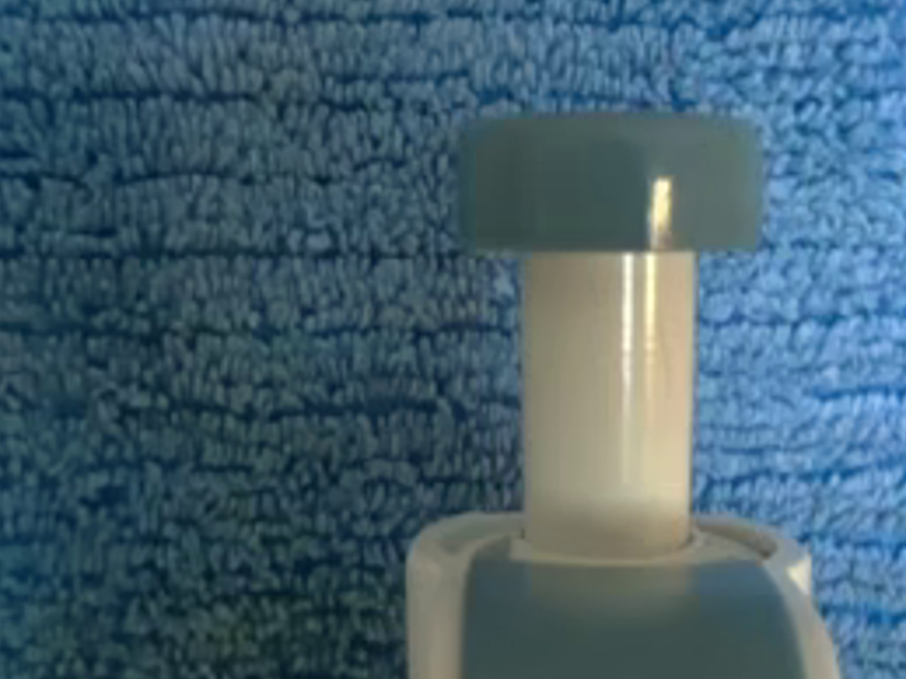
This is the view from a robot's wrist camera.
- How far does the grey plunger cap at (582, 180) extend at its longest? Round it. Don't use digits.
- two centimetres
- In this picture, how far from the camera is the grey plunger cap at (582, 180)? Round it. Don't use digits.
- seven centimetres
